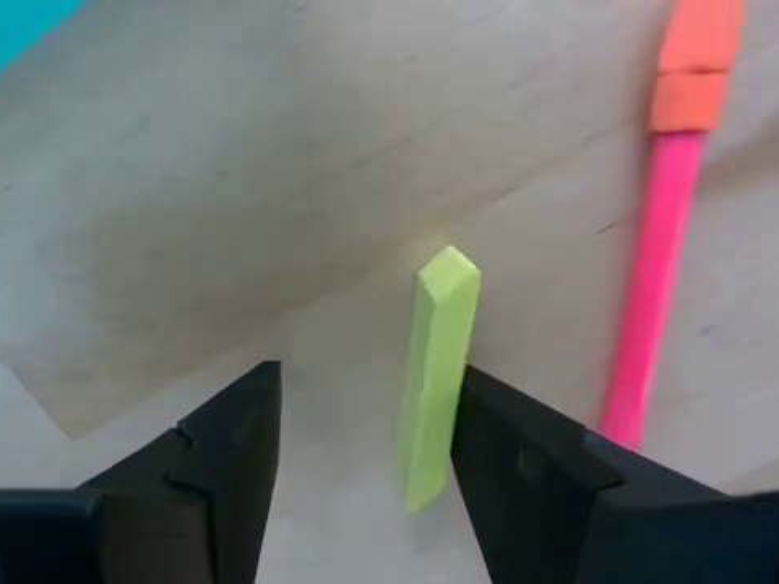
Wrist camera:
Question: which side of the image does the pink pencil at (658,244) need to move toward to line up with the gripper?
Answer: left

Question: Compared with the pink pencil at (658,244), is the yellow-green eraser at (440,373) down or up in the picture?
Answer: down

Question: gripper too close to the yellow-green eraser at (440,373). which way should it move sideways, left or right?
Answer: left

